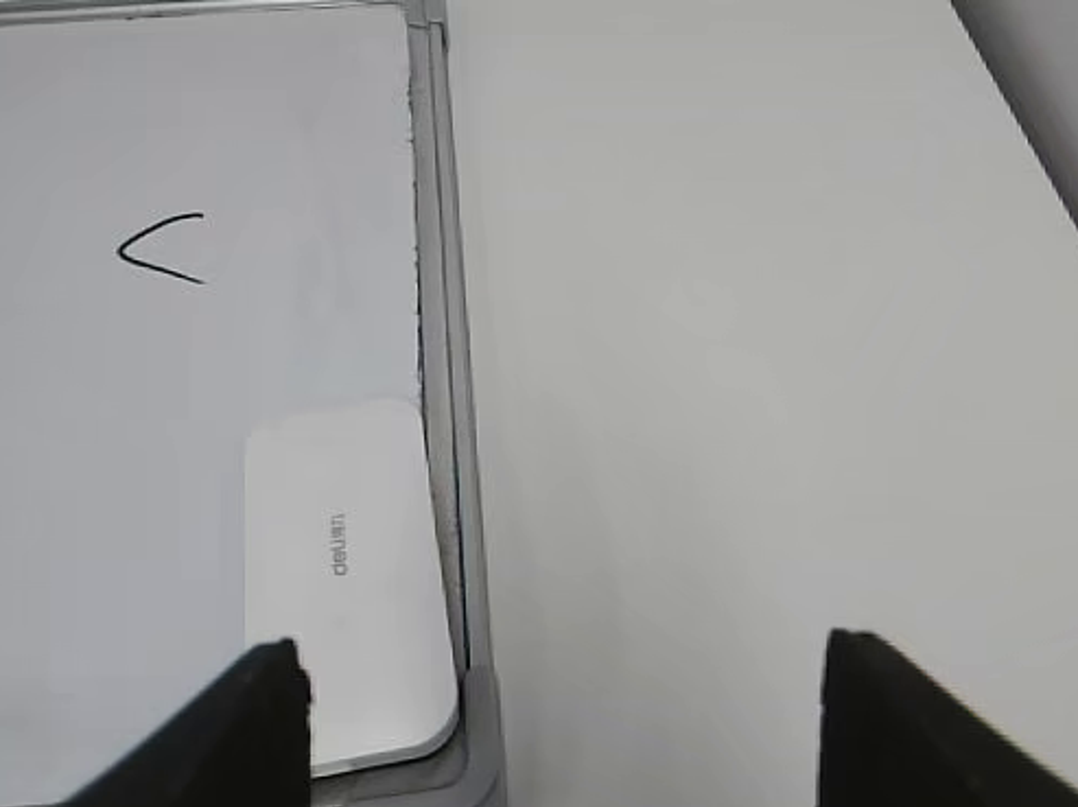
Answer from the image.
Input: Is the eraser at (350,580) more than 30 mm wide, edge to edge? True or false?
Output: True
